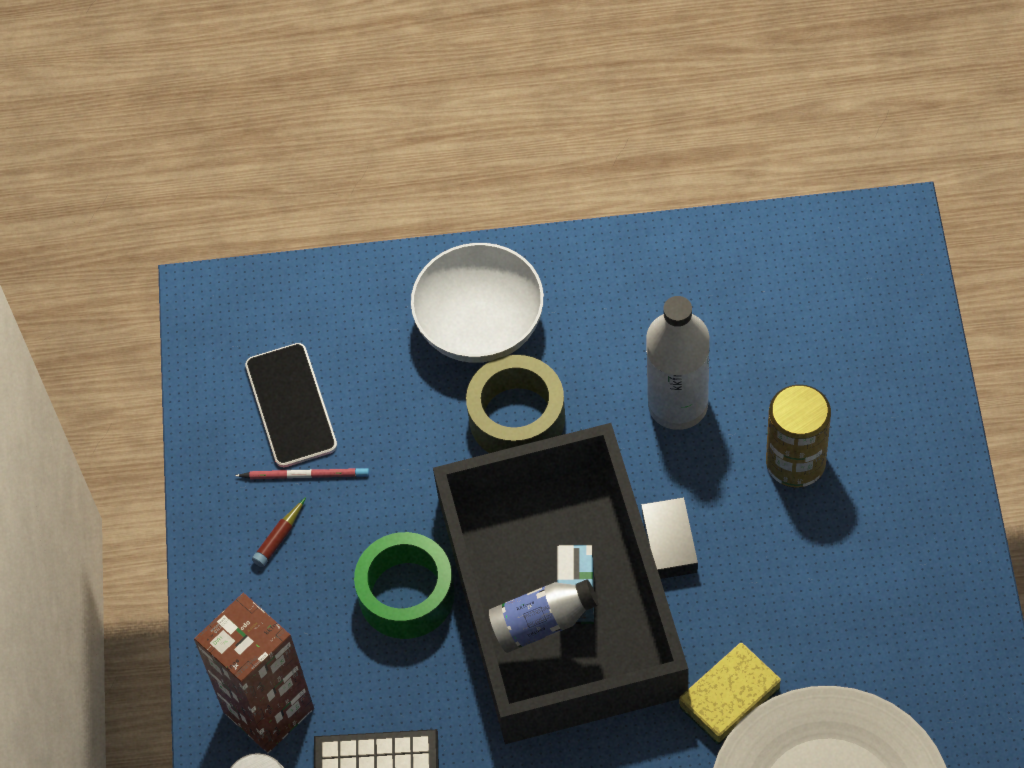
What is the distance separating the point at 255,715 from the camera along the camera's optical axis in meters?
2.675

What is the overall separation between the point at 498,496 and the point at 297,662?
340 mm

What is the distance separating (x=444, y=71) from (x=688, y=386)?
1.271m

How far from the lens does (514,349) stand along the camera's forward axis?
2.935 m

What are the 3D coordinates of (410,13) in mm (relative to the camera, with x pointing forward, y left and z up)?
(4041, 156, 571)

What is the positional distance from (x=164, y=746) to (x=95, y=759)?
113mm

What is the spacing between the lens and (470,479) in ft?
9.364

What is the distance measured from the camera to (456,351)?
297.8 centimetres

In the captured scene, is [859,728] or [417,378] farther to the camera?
[417,378]

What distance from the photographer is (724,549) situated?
285.1 cm

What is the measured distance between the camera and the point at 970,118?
3.887m

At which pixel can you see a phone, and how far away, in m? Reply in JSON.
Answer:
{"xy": [291, 405], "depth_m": 2.960}

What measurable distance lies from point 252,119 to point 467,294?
104.2 centimetres

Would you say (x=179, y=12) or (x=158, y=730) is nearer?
(x=158, y=730)

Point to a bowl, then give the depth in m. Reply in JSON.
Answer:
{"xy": [477, 302], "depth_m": 3.017}

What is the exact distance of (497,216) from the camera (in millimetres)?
3850

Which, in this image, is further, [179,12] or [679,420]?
[179,12]

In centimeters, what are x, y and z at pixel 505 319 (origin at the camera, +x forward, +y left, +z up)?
(300.4, 0.7, 7.4)

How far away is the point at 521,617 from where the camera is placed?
2722 mm
